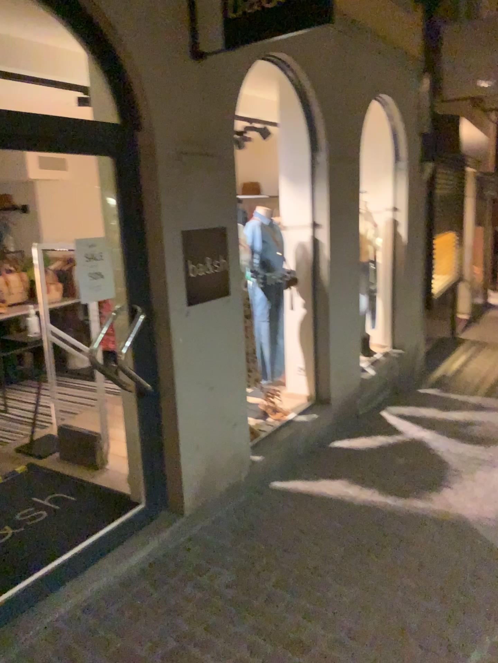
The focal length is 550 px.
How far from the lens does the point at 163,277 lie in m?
2.81

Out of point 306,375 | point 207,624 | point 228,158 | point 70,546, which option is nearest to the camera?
point 207,624

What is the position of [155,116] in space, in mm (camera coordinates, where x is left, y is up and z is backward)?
(440, 992, -2639)

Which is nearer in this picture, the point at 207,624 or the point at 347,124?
the point at 207,624

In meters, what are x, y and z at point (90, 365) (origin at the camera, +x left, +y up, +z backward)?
(1.01, -0.26, -3.56)

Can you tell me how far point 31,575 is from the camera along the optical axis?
2.51 meters

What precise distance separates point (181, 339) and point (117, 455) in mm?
1234

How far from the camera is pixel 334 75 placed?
13.8ft

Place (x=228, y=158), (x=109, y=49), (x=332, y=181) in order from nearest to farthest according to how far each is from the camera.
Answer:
(x=109, y=49) → (x=228, y=158) → (x=332, y=181)

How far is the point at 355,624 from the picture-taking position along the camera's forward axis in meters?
2.35

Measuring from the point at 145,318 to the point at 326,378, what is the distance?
7.10ft

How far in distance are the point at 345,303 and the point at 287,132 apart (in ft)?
4.76

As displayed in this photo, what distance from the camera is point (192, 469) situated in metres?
3.12

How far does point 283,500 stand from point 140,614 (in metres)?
1.30

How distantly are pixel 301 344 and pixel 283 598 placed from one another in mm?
2393

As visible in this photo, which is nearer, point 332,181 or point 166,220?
point 166,220

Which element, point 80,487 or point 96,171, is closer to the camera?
point 96,171

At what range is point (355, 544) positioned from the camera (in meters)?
2.97

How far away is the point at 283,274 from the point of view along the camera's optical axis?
13.8ft

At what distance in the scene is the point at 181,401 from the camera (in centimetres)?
299

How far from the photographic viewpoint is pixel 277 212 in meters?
4.52

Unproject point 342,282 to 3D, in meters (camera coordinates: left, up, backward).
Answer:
(-0.78, 0.35, -4.59)

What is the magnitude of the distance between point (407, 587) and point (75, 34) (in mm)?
2929
